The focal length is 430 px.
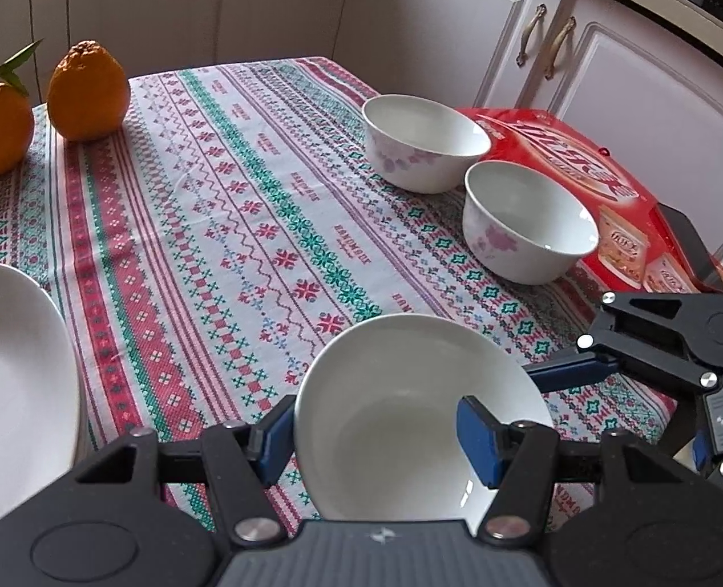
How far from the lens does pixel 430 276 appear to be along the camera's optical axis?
287mm

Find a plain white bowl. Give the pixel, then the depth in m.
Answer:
(416, 410), 0.171 m

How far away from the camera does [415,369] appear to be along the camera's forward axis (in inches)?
6.88

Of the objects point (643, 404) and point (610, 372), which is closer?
point (610, 372)

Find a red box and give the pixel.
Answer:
[586, 171]

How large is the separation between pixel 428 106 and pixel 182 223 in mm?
243

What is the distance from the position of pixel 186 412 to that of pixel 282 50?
113.0 centimetres

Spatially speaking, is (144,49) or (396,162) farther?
(144,49)

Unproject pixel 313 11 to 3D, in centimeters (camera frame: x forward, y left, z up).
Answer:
(98.7, 14.2, 78.2)

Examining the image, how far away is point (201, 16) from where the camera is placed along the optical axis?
2.691 ft

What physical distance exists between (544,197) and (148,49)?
3.139 feet

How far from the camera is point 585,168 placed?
51.1 cm

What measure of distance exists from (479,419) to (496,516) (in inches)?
2.56

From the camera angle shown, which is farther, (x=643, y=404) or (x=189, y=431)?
(x=643, y=404)

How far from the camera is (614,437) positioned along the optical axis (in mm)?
88

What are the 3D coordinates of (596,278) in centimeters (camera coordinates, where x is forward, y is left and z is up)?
(33.0, -20.3, 1.4)

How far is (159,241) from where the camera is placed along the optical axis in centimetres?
25.6

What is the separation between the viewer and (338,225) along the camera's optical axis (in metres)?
0.30

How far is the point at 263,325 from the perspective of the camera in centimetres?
23.4
